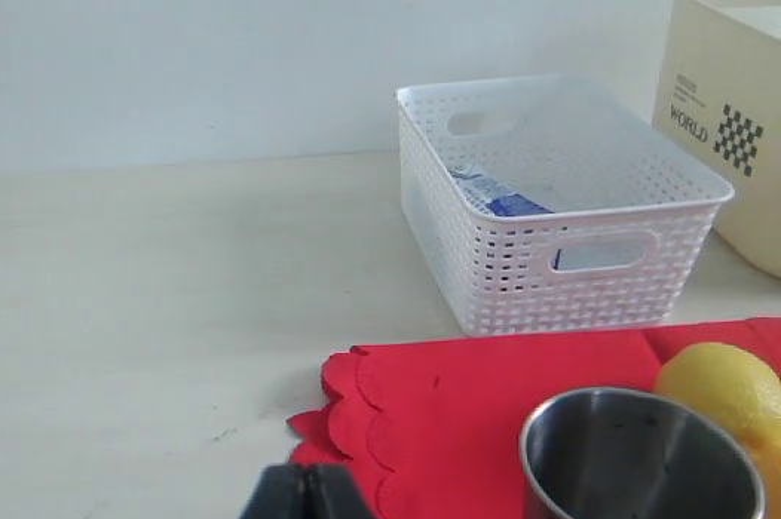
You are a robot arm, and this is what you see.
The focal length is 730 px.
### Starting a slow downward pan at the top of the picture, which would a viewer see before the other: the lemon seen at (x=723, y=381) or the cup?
the lemon

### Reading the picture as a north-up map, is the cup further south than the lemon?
yes

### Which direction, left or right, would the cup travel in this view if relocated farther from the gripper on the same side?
right

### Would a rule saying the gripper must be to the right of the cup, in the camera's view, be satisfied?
no

